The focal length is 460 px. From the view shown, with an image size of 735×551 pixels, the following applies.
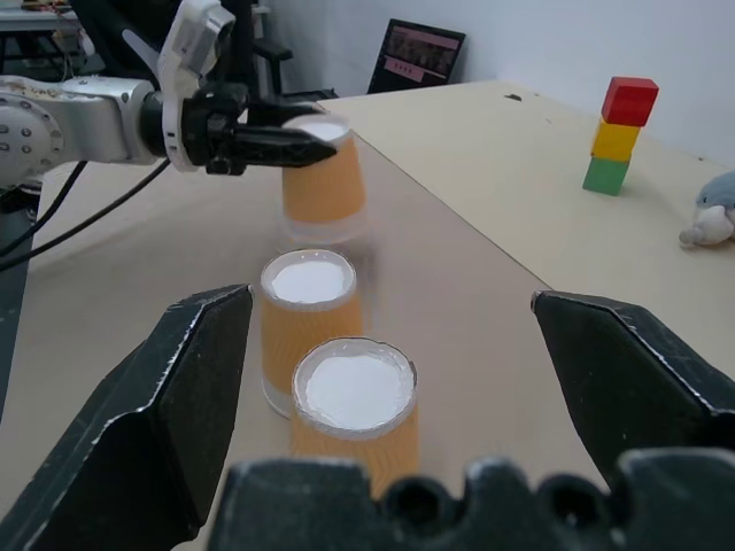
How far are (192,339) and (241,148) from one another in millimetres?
273

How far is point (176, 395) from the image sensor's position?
6.2 cm

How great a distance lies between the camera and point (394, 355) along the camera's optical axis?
196mm

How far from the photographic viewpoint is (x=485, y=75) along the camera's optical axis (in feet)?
3.134

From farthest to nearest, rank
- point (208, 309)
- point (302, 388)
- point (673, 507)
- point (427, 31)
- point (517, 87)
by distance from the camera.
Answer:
point (427, 31) → point (517, 87) → point (302, 388) → point (208, 309) → point (673, 507)

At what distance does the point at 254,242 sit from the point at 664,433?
0.382 metres

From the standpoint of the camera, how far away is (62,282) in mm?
356

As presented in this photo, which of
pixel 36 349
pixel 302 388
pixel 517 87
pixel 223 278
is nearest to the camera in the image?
pixel 302 388

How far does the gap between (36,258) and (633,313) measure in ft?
1.440

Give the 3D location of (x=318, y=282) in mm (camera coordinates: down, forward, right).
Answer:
(7, 240, -23)

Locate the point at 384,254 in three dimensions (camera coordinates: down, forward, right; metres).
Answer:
(-0.013, 0.407, 0.019)

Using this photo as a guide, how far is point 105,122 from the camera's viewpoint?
32.0cm

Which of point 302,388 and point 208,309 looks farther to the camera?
point 302,388

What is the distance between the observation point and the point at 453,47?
3.242 feet

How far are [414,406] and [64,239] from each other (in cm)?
36.4

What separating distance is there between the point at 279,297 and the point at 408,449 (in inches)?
3.78

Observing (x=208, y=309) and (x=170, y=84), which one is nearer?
(x=208, y=309)

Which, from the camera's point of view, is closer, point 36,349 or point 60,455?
point 60,455

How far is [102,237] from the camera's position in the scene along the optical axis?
0.407 metres

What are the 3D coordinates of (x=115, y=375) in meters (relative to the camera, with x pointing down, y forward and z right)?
(0.015, 0.063, -0.034)

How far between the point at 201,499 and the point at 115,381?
0.073 feet

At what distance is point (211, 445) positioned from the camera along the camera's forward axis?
72 mm

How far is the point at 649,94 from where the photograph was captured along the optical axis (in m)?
0.447
